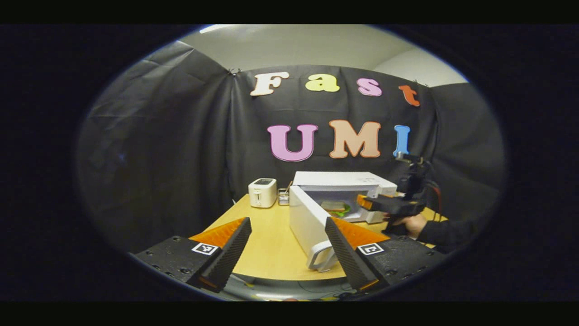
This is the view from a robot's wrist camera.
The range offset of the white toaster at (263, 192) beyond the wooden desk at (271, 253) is 31.9 cm.
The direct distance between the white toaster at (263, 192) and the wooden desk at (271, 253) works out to 38.0 cm.
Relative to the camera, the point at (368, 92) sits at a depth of 73.0 cm.
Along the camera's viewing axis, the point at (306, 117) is 83.6 cm out.
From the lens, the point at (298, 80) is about 76.2 cm away.
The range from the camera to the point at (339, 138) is 83.9 cm.
